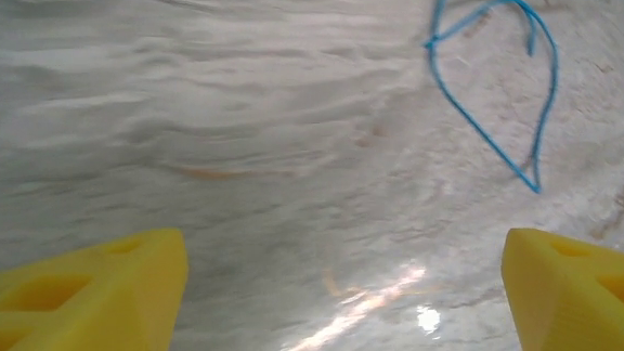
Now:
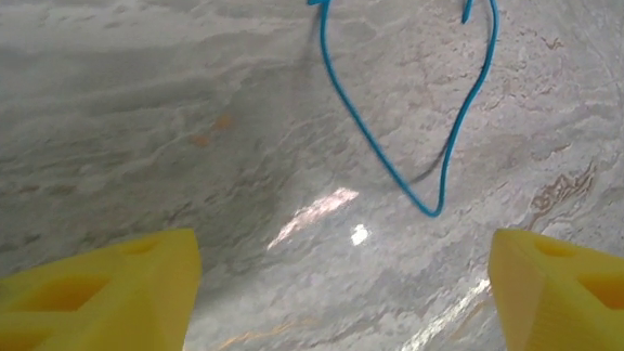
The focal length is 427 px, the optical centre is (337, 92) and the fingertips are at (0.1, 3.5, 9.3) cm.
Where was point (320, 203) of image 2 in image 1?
[448, 191]
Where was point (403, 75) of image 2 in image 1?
[492, 96]
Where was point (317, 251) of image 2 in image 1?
[450, 229]
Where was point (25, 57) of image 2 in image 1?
[264, 90]
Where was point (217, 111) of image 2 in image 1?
[372, 122]
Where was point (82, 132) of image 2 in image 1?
[296, 137]
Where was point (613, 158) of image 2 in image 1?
out of view
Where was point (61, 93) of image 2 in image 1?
[283, 111]
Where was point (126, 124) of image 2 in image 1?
[319, 131]
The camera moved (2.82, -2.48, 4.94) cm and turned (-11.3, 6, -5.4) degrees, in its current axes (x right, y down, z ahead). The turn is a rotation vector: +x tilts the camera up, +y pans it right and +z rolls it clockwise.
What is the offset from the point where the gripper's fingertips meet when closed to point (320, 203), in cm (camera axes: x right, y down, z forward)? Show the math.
In image 1: (448, 191)
Lens distortion: small
Corrected for the turn = (448, 191) rotated by (11.3, -6, 5.4) degrees = (394, 111)
Shift in y = 111 - 203 = -92 px
Pixels from centre = 111 - 92 = 19 px
Depth = (focal length * move down - pixels from centre * move ahead) / shift = (427 * (-2.48) - 19 * 4.94) / (-92) = (-1058.96 - 93.86) / (-92) = -1152.82 / (-92) = 12.5 cm
Right of the camera = (x - centre x) * depth / focal length = (320 - 337) * 12.5 / 427 = -0.5 cm
Down from the camera = (y - centre y) * depth / focal length = (203 - 92) * 12.5 / 427 = 3.2 cm
From the fingertips = (right, down, depth) - fingertips = (-0.5, 3.2, 12.5) - (0.1, 3.5, 9.3) = (-0.6, -0.3, 3.2) cm
If I closed now, would that point be between the fingertips? no
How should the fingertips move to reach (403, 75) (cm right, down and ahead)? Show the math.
In image 1: (492, 96)
Lens distortion: small
Corrected for the turn = (492, 96) rotated by (11.3, -6, 5.4) degrees = (448, 25)
Shift in y = 25 - 75 = -50 px
Pixels from centre = 25 - 92 = -67 px
Depth = (focal length * move down - pixels from centre * move ahead) / shift = (427 * (-2.48) - (-67) * 4.94) / (-50) = (-1058.96 - (-330.98)) / (-50) = -727.98 / (-50) = 14.6 cm
Right of the camera = (x - centre x) * depth / focal length = (403 - 337) * 14.6 / 427 = 2.3 cm
Down from the camera = (y - centre y) * depth / focal length = (75 - 92) * 14.6 / 427 = -0.6 cm
From the fingertips = (right, down, depth) - fingertips = (2.3, -0.6, 14.6) - (0.1, 3.5, 9.3) = (2.2, -4.1, 5.3) cm
If I closed now, would that point be between the fingertips? no
